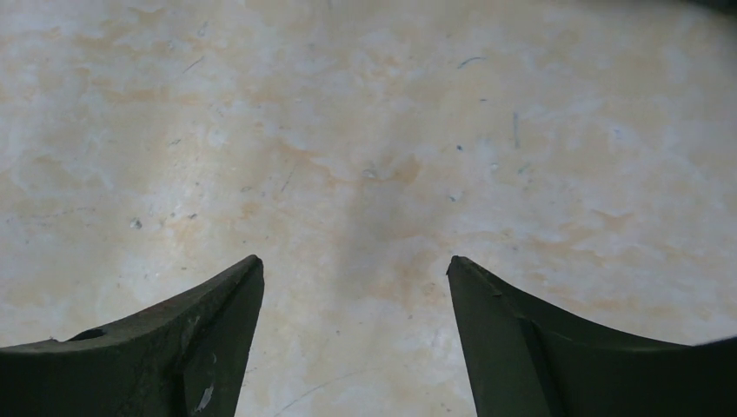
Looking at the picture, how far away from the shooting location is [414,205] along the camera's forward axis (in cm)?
25.5

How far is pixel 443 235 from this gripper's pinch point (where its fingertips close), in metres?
0.118

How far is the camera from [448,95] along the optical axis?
0.830ft

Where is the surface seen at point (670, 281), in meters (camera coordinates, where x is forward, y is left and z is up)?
(0.246, -0.200, -0.046)

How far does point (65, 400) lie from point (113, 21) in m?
0.304

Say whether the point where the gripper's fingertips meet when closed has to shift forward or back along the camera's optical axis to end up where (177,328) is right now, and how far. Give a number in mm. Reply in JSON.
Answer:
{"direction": "back", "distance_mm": 68}

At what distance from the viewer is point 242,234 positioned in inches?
10.32

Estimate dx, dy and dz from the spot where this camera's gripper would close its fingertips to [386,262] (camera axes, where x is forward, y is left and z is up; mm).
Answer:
(108, -16, -15)

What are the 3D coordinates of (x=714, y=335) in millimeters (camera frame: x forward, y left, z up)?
(244, -227, -82)

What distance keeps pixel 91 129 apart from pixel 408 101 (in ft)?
0.747

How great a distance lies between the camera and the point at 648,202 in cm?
24.6

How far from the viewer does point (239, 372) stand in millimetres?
122

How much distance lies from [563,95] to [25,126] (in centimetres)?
38.1

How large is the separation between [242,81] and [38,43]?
155 millimetres

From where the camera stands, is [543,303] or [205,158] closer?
[543,303]

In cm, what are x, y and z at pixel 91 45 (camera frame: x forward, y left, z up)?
(26.8, 20.0, 11.9)

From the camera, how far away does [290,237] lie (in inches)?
10.24

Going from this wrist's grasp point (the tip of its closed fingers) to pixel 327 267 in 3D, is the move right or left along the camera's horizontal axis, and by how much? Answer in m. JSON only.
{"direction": "left", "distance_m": 0.025}

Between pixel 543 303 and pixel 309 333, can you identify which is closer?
pixel 543 303

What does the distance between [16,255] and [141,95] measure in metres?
0.150

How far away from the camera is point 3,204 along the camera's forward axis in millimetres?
272

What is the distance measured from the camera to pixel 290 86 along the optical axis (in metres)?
0.259

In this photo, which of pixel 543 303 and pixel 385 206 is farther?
pixel 385 206

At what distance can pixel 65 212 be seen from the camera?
10.62 inches

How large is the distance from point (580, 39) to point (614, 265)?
0.499ft
